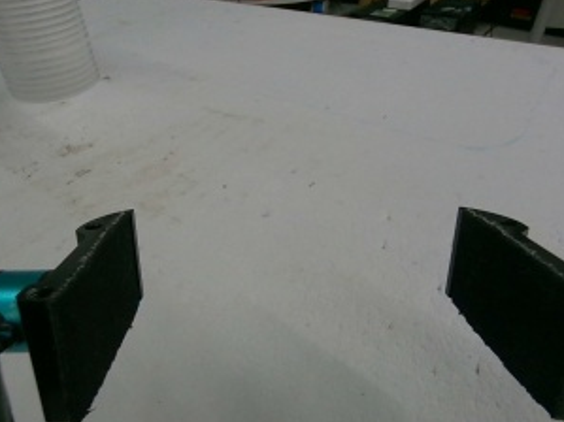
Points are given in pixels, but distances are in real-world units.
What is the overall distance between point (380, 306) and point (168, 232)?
95mm

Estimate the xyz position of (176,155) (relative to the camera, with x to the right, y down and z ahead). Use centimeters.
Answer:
(-6.1, -3.2, 23.2)

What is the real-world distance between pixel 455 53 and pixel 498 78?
56 mm

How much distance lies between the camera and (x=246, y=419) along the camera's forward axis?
4.70 inches

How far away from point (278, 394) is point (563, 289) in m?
0.085

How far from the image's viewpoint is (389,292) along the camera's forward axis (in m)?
0.156

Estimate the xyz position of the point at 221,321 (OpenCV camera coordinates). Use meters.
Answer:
(-0.022, 0.040, 0.146)

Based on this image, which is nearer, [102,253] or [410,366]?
[102,253]

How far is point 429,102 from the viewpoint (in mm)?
280

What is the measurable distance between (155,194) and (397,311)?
0.126 meters

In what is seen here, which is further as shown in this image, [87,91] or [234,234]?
[87,91]

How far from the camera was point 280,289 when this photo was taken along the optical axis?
6.18 inches

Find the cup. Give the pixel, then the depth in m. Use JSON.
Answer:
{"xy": [42, 46], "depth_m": 0.275}

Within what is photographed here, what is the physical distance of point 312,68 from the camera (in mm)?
331

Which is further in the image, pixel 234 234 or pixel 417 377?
pixel 234 234

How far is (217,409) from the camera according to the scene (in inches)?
4.78

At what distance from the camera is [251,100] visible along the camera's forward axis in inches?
11.26

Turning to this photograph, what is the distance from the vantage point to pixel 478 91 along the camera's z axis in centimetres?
29.2
